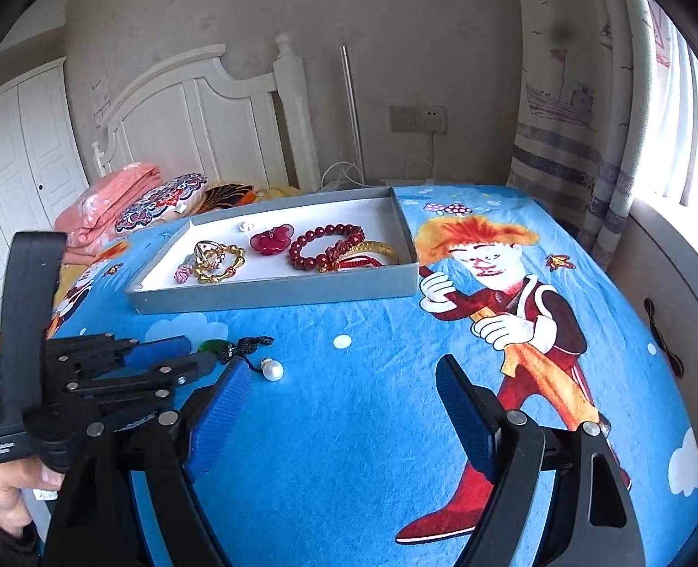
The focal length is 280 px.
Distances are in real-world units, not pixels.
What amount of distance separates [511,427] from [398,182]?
872 millimetres

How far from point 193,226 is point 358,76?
2.288 feet

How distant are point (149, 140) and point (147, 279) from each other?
122.0cm

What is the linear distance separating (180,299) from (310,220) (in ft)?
0.588

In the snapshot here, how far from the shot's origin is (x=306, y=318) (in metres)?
0.218

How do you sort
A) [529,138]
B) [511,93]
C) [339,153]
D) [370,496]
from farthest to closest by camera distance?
[339,153]
[511,93]
[529,138]
[370,496]

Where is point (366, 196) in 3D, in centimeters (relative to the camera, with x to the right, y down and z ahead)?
(2.2, -10.9, 34.1)

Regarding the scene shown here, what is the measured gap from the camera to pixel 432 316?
0.204m

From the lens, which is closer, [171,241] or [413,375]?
[413,375]

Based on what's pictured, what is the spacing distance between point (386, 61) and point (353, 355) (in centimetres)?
85.5

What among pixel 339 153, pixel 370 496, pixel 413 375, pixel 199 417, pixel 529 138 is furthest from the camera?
pixel 339 153

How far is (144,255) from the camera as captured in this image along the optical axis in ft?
1.155

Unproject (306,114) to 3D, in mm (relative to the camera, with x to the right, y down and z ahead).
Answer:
(-136, -547, 788)

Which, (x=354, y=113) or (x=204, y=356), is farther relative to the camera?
(x=354, y=113)

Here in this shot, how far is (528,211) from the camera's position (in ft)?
1.061

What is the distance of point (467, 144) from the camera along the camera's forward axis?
740 millimetres

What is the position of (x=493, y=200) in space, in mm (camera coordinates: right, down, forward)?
(209, -120, 357)

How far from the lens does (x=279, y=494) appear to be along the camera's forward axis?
4.53 inches

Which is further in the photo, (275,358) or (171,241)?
(171,241)

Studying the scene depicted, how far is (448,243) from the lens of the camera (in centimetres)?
27.4

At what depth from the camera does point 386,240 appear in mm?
288

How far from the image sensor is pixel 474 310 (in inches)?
7.93

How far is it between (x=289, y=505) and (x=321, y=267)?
190mm
